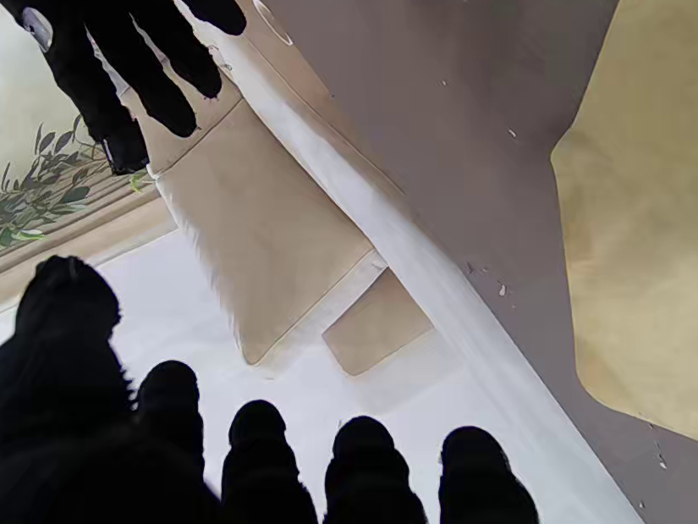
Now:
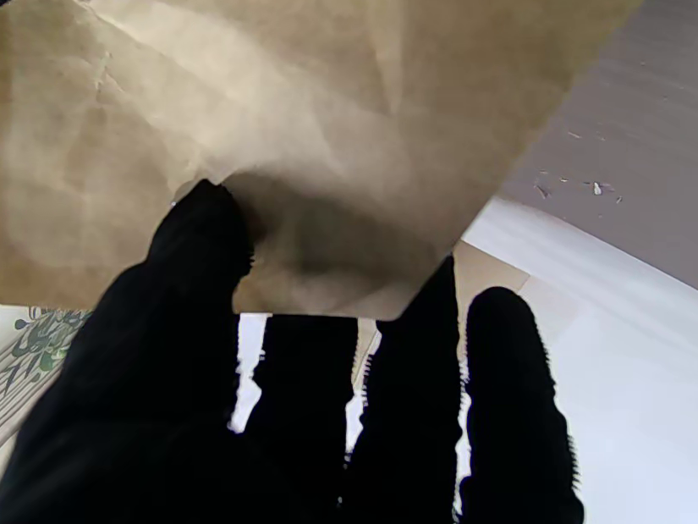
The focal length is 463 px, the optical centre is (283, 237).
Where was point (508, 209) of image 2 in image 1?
[443, 264]
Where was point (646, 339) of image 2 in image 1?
[495, 411]
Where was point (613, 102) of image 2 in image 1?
[523, 244]
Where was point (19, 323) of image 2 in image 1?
out of view
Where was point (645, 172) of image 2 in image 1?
[533, 299]
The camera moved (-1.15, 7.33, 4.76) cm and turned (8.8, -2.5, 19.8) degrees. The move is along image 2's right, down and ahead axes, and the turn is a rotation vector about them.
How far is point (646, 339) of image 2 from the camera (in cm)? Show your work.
In image 1: (495, 411)
Lens distortion: small
Corrected for the turn = (495, 411) rotated by (-8.8, 2.5, -19.8) degrees = (597, 406)
Parallax in y = 406 - 339 = 67 px
Pixels from centre = 406 - 237 = 169 px
Depth = (focal length * move down - pixels from centre * move ahead) / parallax = (463 * 7.33 - 169 * 4.76) / 67 = (3393.79 - 804.44) / 67 = 2589.35 / 67 = 38.6 cm
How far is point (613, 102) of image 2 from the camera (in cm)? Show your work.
In image 1: (523, 244)
Lens distortion: small
Corrected for the turn = (523, 244) rotated by (-8.8, 2.5, -19.8) degrees = (549, 227)
Parallax in y = 227 - 102 = 125 px
Pixels from centre = 227 - 237 = -10 px
Depth = (focal length * move down - pixels from centre * move ahead) / parallax = (463 * 7.33 - (-10) * 4.76) / 125 = (3393.79 - (-47.6)) / 125 = 3441.39 / 125 = 27.5 cm
